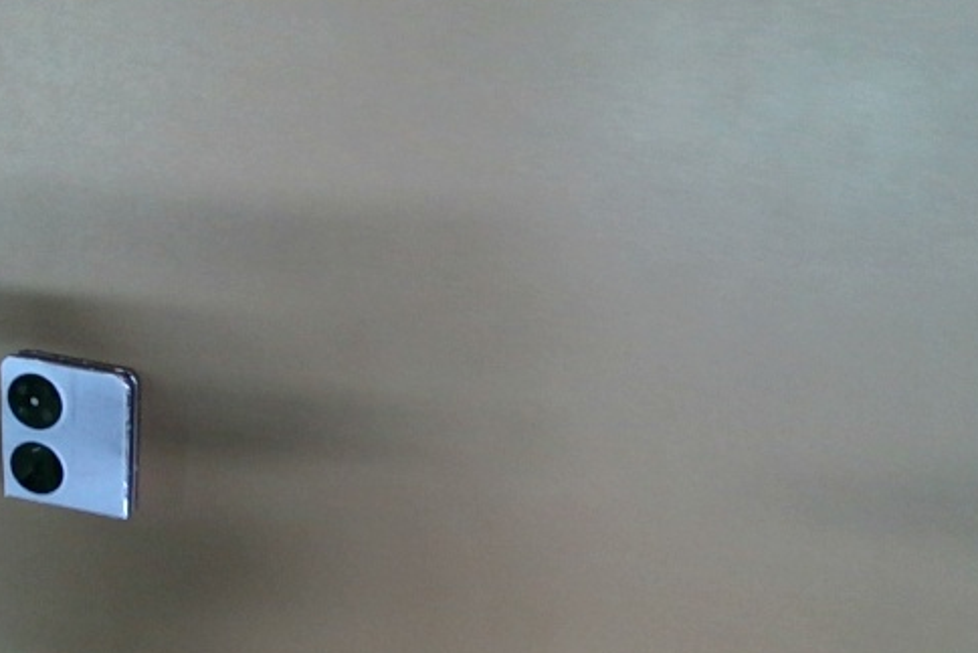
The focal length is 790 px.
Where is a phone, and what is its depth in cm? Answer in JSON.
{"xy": [73, 437], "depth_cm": 42.4}
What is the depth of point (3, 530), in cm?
47.1
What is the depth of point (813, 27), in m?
0.33
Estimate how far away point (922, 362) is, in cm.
37.0
